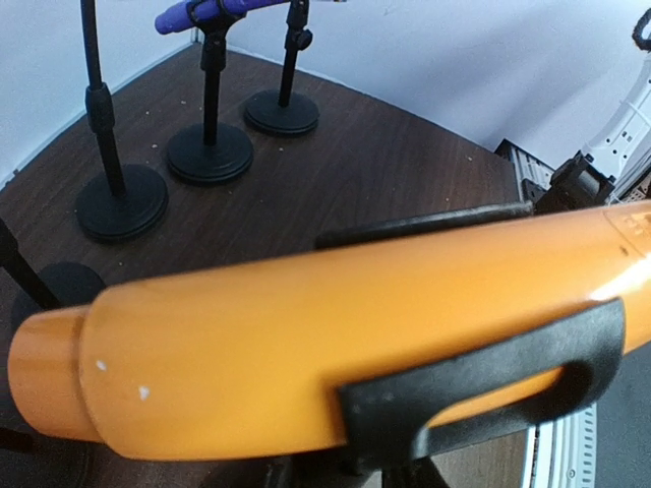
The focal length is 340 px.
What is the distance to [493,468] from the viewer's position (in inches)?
10.63

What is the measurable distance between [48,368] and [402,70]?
0.703 meters

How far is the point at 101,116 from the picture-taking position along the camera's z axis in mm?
230

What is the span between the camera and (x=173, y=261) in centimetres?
31.4

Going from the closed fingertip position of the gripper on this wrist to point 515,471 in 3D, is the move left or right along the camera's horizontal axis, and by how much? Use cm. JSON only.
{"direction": "right", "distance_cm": 18.4}

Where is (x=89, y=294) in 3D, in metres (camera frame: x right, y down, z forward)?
(-0.222, 0.036, 0.254)

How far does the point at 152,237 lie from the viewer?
0.322m

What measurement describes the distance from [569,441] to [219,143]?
0.562 m

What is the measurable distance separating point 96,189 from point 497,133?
716 mm

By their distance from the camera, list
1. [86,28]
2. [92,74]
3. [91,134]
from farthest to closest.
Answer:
[91,134]
[92,74]
[86,28]

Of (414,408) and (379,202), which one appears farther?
(379,202)

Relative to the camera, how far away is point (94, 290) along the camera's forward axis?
258 mm

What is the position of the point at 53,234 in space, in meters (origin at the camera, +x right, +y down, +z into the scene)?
(-0.309, -0.022, 0.288)

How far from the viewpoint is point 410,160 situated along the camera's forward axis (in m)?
0.506

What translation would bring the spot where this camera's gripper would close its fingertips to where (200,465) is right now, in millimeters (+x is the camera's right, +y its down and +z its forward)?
(-107, 113, 128)

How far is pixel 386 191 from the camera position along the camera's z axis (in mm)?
447

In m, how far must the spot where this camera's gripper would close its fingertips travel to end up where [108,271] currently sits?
0.299

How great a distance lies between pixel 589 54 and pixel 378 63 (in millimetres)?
420

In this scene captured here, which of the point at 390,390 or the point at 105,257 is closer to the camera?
the point at 390,390

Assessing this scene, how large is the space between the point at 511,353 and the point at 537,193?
2.037 ft

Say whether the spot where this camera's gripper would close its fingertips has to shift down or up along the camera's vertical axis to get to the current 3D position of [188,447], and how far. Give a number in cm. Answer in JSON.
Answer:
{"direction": "up", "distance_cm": 1.8}

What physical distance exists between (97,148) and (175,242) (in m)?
0.207

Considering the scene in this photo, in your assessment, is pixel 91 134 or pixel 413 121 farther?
pixel 413 121

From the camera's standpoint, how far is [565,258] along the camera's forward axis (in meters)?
0.054

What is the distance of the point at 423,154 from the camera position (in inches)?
20.74

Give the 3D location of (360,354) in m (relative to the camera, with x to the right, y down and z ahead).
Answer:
(0.004, 0.015, 0.050)

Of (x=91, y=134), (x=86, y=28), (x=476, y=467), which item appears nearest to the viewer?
(x=86, y=28)
